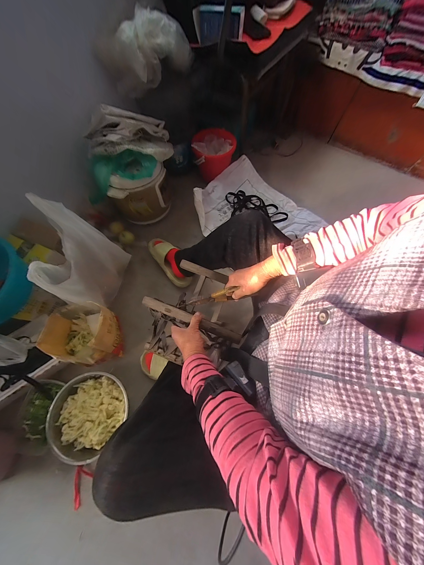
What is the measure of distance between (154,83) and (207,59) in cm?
24.7

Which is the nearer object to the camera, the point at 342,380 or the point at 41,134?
the point at 342,380

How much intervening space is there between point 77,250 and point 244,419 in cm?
67.5

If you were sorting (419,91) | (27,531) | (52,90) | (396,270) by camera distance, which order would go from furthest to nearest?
(419,91) > (52,90) > (27,531) > (396,270)

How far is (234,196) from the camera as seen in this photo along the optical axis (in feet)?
3.303

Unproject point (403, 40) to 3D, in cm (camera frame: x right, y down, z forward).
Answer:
(81.4, -103.2, 80.5)

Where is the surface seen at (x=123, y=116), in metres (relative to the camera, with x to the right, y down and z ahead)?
(-0.320, -0.601, 0.683)

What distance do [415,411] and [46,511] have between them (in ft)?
3.337

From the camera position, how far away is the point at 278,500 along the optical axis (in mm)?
163

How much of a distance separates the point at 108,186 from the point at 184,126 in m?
0.578

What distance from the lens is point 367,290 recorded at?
0.177 m

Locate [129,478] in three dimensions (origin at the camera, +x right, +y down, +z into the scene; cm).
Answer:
(-12.0, 28.4, 27.4)

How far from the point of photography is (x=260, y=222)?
0.468 m

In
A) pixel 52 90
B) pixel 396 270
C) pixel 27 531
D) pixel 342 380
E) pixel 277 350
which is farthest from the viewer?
pixel 52 90

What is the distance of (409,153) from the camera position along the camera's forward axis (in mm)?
1034

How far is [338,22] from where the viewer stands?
863mm

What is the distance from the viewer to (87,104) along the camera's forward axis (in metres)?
0.790

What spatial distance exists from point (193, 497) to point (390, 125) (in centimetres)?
164.5

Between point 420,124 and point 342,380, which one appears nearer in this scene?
point 342,380

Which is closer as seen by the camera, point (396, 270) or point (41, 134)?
point (396, 270)

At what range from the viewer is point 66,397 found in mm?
638

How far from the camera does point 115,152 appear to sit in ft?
2.266

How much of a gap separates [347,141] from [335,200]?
0.354 m
